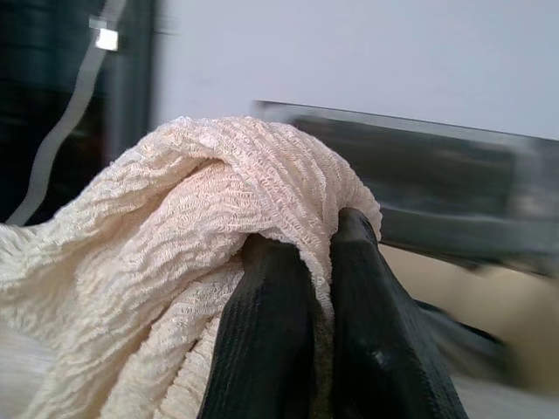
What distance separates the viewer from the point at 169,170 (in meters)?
0.09

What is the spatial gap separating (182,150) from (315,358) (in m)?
0.05

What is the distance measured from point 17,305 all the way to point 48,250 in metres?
0.02

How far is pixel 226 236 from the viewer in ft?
0.25

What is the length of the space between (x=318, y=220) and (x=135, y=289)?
0.05 metres

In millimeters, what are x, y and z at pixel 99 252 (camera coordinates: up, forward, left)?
(-14, 100, 51)

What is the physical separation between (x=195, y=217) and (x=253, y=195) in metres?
0.02

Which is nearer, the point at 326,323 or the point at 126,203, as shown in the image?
the point at 326,323

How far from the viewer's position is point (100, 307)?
0.285 ft

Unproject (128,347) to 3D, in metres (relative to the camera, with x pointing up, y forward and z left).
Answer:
(-0.036, 0.088, 0.038)

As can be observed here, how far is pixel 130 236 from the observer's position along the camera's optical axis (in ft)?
0.32

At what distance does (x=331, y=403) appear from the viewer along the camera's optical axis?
0.206 feet

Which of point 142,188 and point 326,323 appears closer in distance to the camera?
point 326,323

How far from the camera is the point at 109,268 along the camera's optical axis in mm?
92

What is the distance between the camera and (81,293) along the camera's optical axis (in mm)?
102

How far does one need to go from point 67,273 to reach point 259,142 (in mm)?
74

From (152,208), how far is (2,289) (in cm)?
5.6

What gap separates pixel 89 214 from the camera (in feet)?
0.32

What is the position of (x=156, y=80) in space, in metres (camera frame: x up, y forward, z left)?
(0.285, 0.810, 0.282)

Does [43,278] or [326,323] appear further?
[43,278]

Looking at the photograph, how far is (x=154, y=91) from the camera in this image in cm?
81.4
